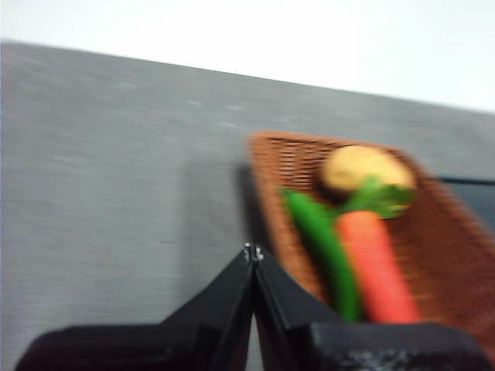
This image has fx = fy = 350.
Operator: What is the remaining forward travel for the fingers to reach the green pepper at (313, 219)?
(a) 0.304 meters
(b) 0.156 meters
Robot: b
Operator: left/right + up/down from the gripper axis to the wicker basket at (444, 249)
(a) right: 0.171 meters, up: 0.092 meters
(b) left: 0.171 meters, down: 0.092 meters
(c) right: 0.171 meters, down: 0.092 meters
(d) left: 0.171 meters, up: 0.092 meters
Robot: c
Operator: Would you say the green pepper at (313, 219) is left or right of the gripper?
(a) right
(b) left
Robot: a
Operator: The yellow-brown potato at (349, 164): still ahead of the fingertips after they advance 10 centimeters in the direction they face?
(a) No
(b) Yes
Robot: b
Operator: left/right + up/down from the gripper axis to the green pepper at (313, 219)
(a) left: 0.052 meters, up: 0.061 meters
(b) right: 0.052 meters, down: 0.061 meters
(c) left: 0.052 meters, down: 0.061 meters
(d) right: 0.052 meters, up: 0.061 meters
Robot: b
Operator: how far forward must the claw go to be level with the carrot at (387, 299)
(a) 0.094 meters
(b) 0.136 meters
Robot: a
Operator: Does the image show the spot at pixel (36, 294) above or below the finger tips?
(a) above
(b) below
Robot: b
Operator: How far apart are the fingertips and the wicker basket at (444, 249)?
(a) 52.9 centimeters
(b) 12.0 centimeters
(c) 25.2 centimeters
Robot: c
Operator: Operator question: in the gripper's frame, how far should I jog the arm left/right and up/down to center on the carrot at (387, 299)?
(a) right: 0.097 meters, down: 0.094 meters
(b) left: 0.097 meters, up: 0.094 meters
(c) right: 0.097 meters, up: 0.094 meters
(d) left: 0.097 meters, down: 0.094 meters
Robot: a
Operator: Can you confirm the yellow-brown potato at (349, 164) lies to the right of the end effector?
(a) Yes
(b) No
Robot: a
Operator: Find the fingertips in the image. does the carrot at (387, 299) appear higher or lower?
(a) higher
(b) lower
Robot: b
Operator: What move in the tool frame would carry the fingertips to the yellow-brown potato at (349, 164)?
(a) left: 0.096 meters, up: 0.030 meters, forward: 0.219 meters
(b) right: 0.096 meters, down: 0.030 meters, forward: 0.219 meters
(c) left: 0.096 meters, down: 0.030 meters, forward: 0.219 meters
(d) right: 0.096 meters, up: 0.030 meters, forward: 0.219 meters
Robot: b
